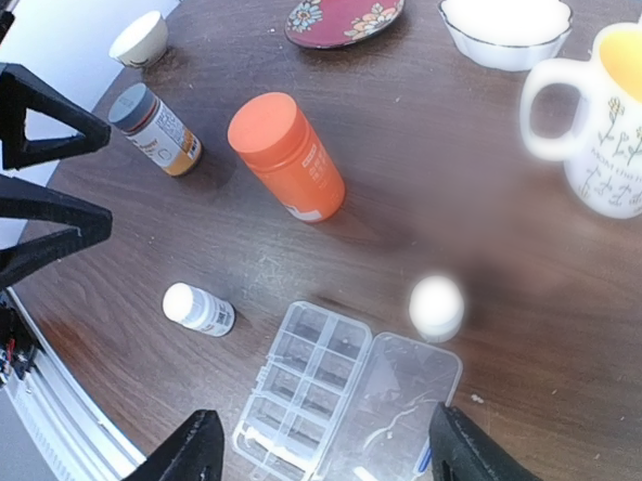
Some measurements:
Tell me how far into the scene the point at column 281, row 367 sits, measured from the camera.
Around 267 millimeters.
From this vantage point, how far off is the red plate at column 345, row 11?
Around 417 millimeters.
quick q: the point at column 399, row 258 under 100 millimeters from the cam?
No.
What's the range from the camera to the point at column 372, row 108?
Around 342 millimeters.
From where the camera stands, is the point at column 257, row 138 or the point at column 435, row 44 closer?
The point at column 257, row 138.
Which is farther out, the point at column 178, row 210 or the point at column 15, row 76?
The point at column 178, row 210.
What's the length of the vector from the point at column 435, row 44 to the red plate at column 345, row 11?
Around 143 millimeters.
